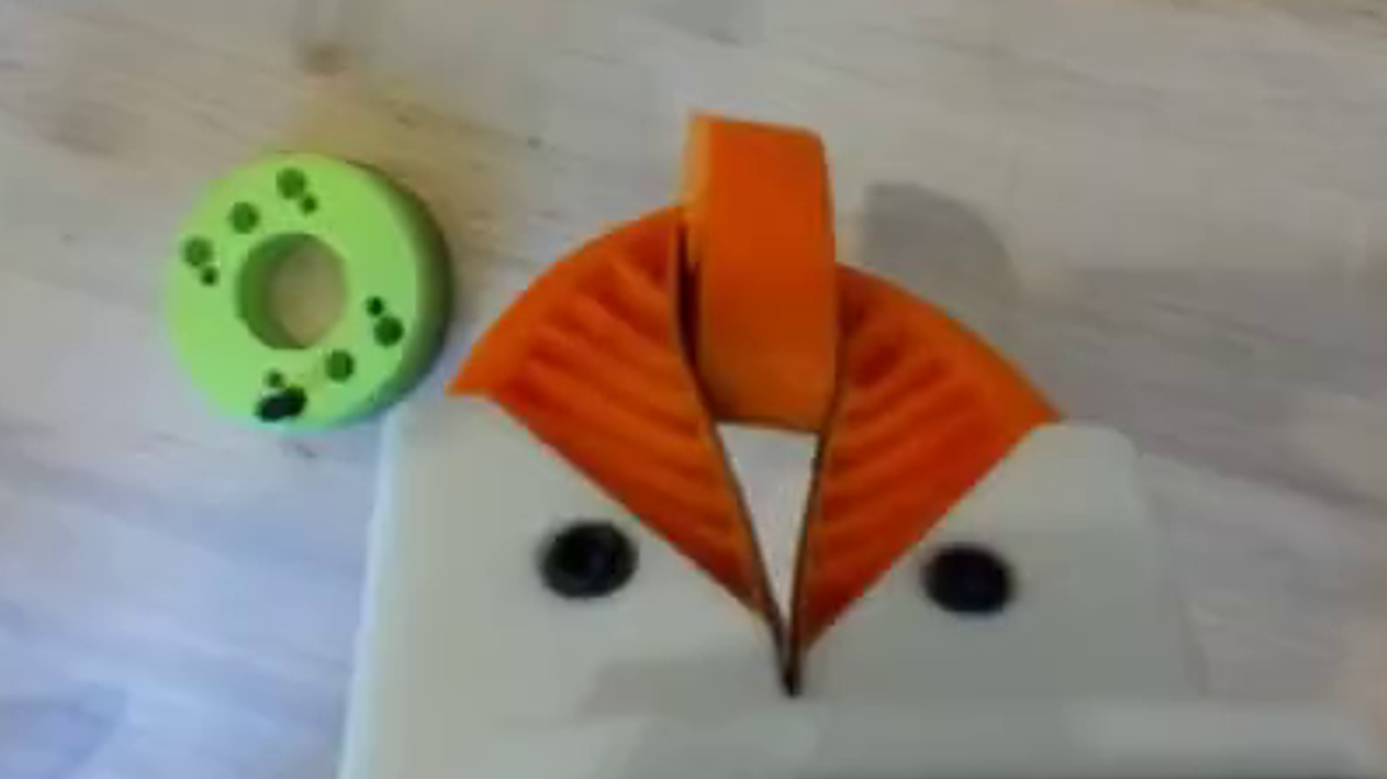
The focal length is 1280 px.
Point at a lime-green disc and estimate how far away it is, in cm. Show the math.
Location: (305, 197)
Endpoints: (165, 291), (448, 291)
Size in pixels = 448 - 165 = 283 px
True size ≈ 9.1 cm
Distance = focal length × true size / size in pixels = 1280 × 9.1 / 283 = 41.2 cm
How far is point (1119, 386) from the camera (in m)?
0.39
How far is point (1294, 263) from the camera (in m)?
0.39
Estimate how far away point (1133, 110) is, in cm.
40.0
